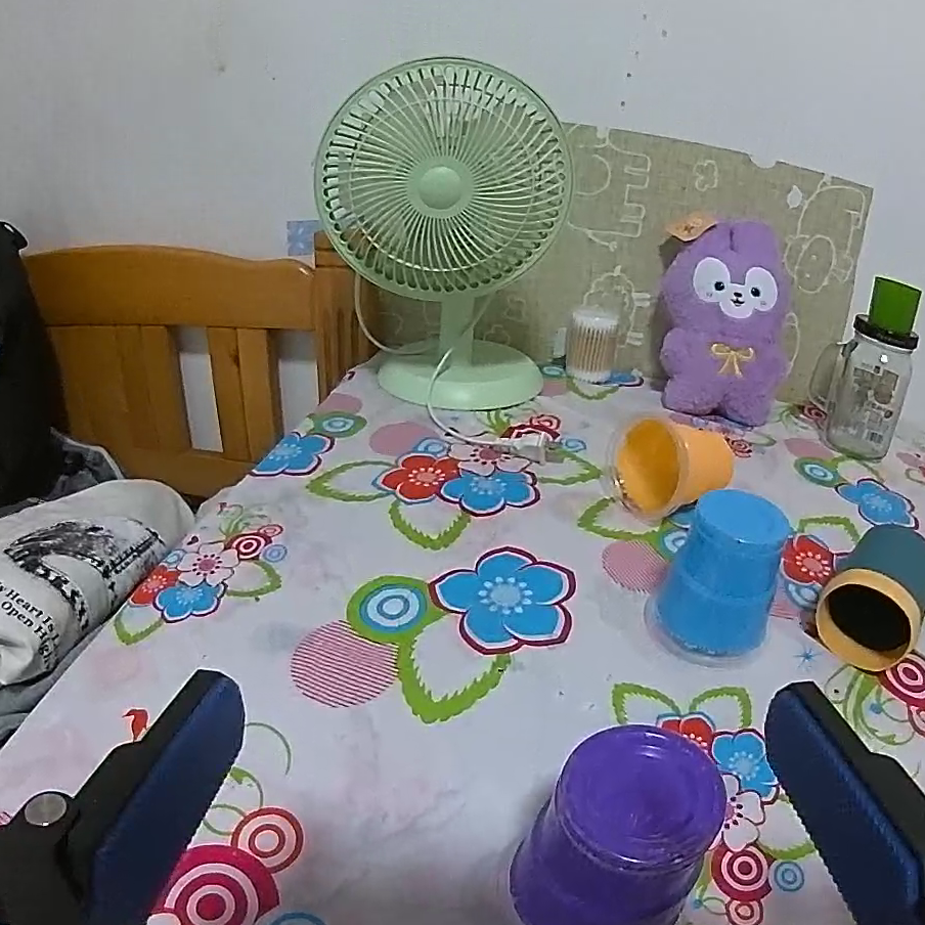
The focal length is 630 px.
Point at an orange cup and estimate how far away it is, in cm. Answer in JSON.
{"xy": [661, 463], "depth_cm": 45.5}
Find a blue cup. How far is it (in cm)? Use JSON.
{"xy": [712, 602], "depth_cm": 31.2}
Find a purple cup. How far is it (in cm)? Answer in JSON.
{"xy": [605, 870], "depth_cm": 15.7}
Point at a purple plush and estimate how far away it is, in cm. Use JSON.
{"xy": [724, 292], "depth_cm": 59.1}
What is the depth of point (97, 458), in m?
0.843
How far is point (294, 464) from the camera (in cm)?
48.7
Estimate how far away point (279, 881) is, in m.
0.203
